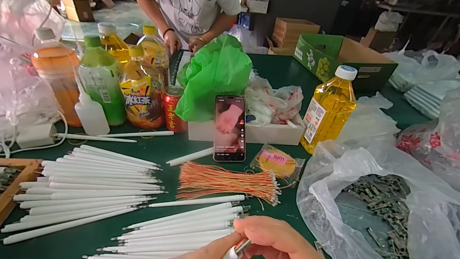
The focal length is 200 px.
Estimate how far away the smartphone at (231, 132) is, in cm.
48.2
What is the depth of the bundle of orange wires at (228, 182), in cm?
42.2
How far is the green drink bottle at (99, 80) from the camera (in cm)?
48.7
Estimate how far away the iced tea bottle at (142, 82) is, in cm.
50.6
